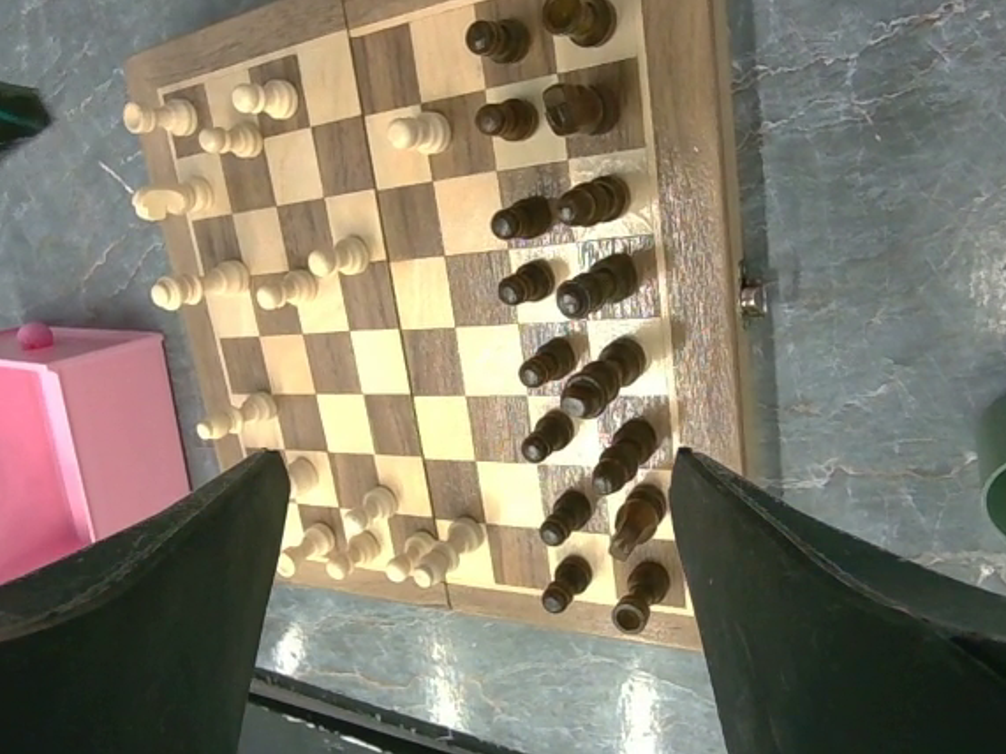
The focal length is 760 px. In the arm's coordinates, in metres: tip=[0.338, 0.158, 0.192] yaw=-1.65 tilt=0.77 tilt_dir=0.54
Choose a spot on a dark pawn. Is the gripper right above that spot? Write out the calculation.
Dark pawn: pixel (575, 575)
Going straight down, the gripper lands at: (685, 322)
Error right in the image ≈ -0.039 m
Error up in the image ≈ -0.113 m
Image right, in the arm's axes = (cos(yaw), sin(yaw)) = (cos(-1.65), sin(-1.65)) = (-0.079, -0.997)
Image up, in the arm's axes = (-sin(yaw), cos(yaw)) = (0.997, -0.079)
Move = error right · image right + error up · image up = -0.039 · (-0.079, -0.997) + (-0.113) · (0.997, -0.079) = (-0.110, 0.048) m
New position = tip + move = (0.338, 0.158) + (-0.110, 0.048) = (0.228, 0.206) m
Length of the move = √((-0.110)² + 0.048²) = 0.120 m
Lined up (within 0.02 m)? 0.120 ≥ 0.02, so no
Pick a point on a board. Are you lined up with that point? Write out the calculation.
Board: pixel (383, 363)
Going straight down, the gripper lands at: (685, 322)
Error right in the image ≈ -0.138 m
Error up in the image ≈ -0.032 m
Image right, in the arm's axes = (cos(yaw), sin(yaw)) = (cos(-1.65), sin(-1.65)) = (-0.079, -0.997)
Image up, in the arm's axes = (-sin(yaw), cos(yaw)) = (0.997, -0.079)
Move = error right · image right + error up · image up = -0.138 · (-0.079, -0.997) + (-0.032) · (0.997, -0.079) = (-0.021, 0.140) m
New position = tip + move = (0.338, 0.158) + (-0.021, 0.140) = (0.317, 0.298) m
Length of the move = √((-0.021)² + 0.140²) = 0.142 m
Lined up (within 0.02 m)? 0.142 ≥ 0.02, so no
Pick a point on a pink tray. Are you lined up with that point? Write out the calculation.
Pink tray: pixel (92, 465)
Going straight down, the gripper lands at: (685, 322)
Error right in the image ≈ -0.315 m
Error up in the image ≈ -0.103 m
Image right, in the arm's axes = (cos(yaw), sin(yaw)) = (cos(-1.65), sin(-1.65)) = (-0.079, -0.997)
Image up, in the arm's axes = (-sin(yaw), cos(yaw)) = (0.997, -0.079)
Move = error right · image right + error up · image up = -0.315 · (-0.079, -0.997) + (-0.103) · (0.997, -0.079) = (-0.078, 0.322) m
New position = tip + move = (0.338, 0.158) + (-0.078, 0.322) = (0.260, 0.480) m
Length of the move = √((-0.078)² + 0.322²) = 0.331 m
Lined up (within 0.02 m)? 0.331 ≥ 0.02, so no
